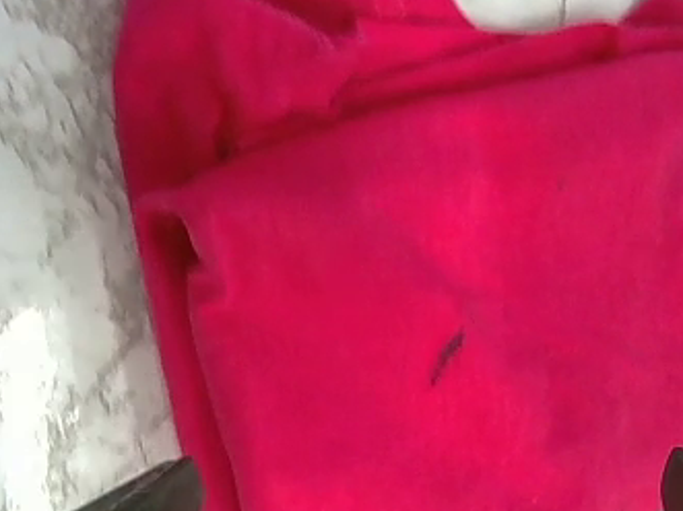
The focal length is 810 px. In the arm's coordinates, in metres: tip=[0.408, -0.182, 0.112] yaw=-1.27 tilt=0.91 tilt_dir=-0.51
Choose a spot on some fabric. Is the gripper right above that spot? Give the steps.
Fabric: pixel (417, 219)
Where the gripper would land: (234, 390)
Offset right in the image ≈ 0.062 m
Offset up in the image ≈ 0.036 m
Image right, in the arm's axes = (cos(yaw), sin(yaw)) = (cos(-1.27), sin(-1.27)) = (0.296, -0.955)
Image up, in the arm's axes = (-sin(yaw), cos(yaw)) = (0.955, 0.296)
Move = offset right × image right + offset up × image up = 0.062 × (0.296, -0.955) + 0.036 × (0.955, 0.296) = (0.053, -0.049) m
New position = tip + move = (0.408, -0.182) + (0.053, -0.049) = (0.461, -0.231) m
Distance to move = √(0.053² + (-0.049)²) = 0.072 m
Lined up (within 0.02 m)? 0.072 ≥ 0.02, so no
